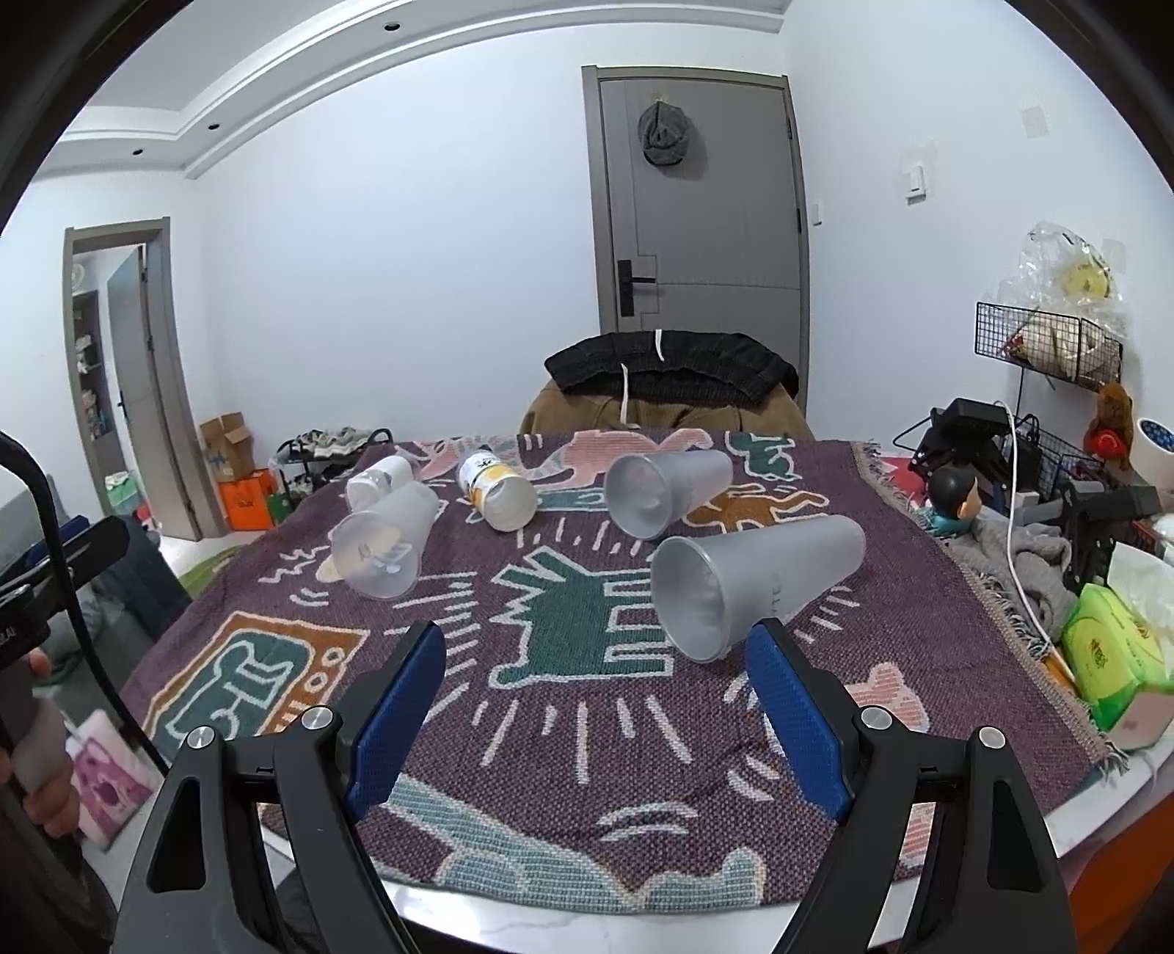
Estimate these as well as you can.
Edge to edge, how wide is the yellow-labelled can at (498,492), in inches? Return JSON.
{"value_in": 2.2}
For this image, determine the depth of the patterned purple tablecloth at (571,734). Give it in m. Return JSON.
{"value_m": 0.244}
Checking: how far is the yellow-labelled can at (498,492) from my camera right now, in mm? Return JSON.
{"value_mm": 456}
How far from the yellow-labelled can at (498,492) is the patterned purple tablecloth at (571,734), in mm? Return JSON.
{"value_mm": 272}
